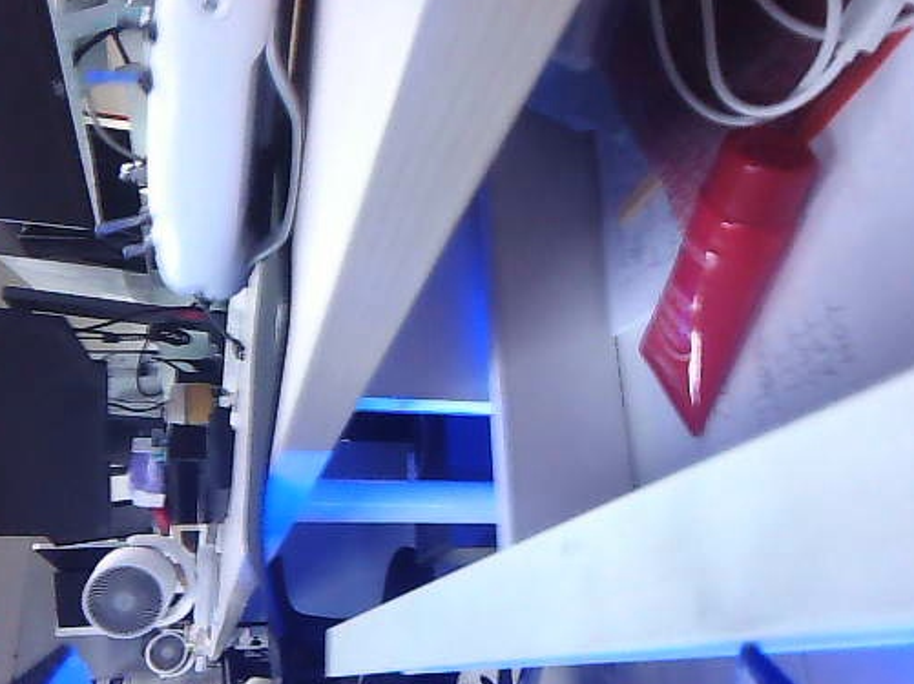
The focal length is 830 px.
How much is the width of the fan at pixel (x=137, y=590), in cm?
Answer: Approximately 25.6 cm.
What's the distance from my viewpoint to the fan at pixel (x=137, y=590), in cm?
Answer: The camera is 195.2 cm from the fan at pixel (x=137, y=590).
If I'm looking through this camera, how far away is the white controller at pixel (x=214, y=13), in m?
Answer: Roughly 0.298 m from the viewpoint.
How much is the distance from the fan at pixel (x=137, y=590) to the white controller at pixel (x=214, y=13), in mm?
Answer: Close to 1940 mm.
